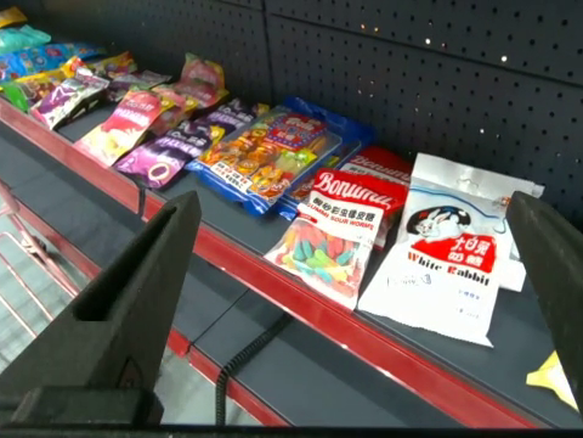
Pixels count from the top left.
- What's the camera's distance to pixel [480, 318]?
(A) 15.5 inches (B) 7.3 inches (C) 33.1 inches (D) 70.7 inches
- (A)
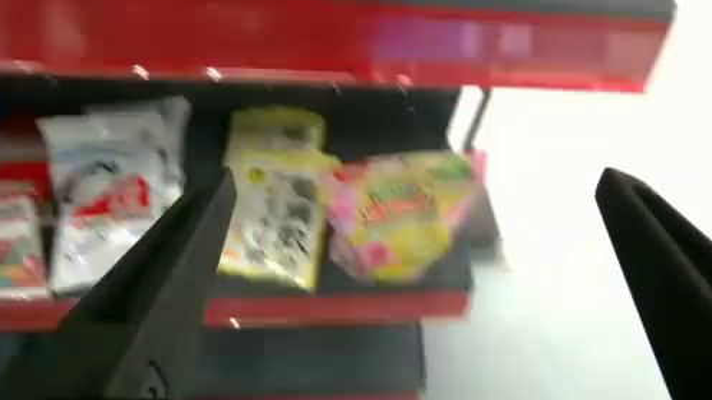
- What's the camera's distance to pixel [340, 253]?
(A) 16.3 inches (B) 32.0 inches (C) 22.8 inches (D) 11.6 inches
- (C)
